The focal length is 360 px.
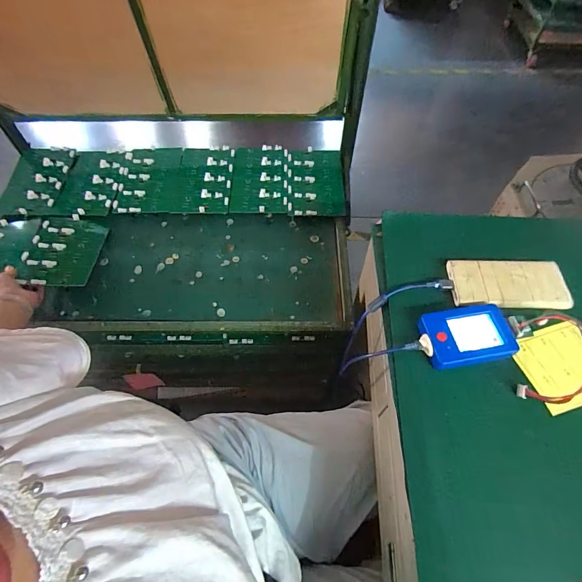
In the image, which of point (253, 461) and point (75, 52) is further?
point (75, 52)

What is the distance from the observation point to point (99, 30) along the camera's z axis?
0.733 meters

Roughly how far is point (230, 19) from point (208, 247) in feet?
1.469

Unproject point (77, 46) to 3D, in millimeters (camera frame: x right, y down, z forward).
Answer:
(-449, -516, 756)

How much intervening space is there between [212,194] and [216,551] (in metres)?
0.762

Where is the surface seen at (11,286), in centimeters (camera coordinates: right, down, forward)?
(-52.9, -0.9, 67.8)

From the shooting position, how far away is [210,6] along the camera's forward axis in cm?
66.3

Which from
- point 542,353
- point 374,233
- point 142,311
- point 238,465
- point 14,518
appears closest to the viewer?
point 14,518

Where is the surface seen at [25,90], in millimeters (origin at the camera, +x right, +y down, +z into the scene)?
(-610, -462, 825)

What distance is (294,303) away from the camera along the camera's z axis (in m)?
0.747

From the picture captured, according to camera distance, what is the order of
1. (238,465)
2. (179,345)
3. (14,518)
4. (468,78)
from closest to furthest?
(14,518), (238,465), (179,345), (468,78)

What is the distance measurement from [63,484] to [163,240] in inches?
26.88

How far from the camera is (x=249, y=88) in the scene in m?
0.819

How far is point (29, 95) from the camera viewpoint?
0.838 m

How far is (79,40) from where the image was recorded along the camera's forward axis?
0.745m

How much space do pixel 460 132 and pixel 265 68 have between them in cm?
162.9

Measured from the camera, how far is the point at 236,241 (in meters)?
0.844

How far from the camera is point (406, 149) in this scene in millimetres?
2014

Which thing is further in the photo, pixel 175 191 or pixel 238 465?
pixel 175 191

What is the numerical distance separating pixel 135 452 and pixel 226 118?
2.780 feet

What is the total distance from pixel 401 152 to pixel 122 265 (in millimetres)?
1716

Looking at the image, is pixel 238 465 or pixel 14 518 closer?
pixel 14 518

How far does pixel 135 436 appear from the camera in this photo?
0.277 m
